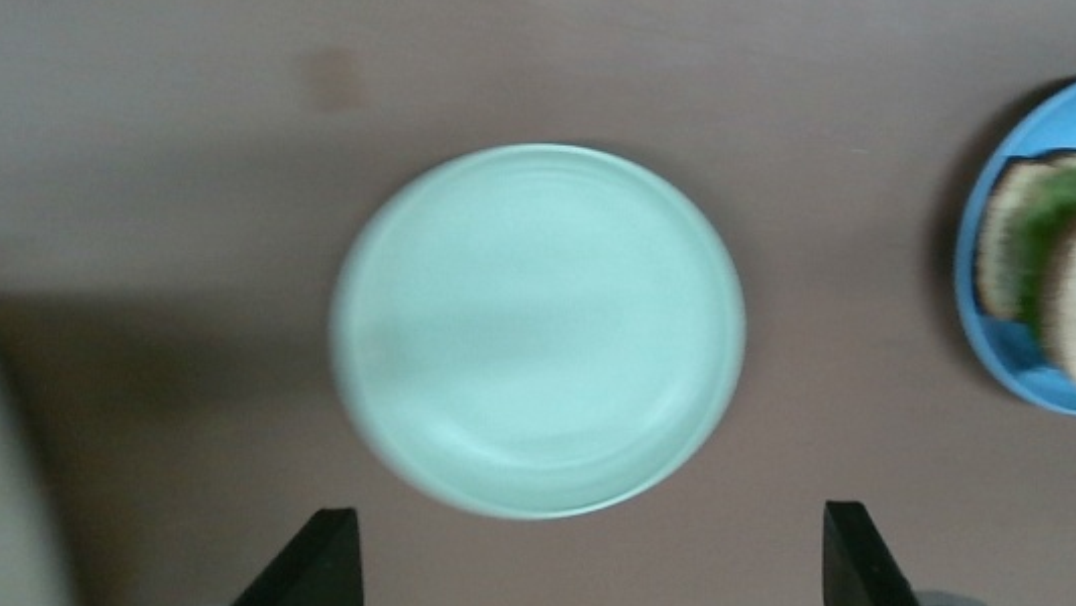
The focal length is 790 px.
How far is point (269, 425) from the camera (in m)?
0.412
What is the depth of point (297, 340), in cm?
40.5
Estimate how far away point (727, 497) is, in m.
0.456
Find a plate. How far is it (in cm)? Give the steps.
Position in the image: (540, 310)
Opposite edges: (538, 144), (538, 518)
Apparent span = 518 - 144 = 374 px
True span: about 20.2 cm
Distance = focal length * true span / apparent span = 790 * 20.2 / 374 = 42.7 cm
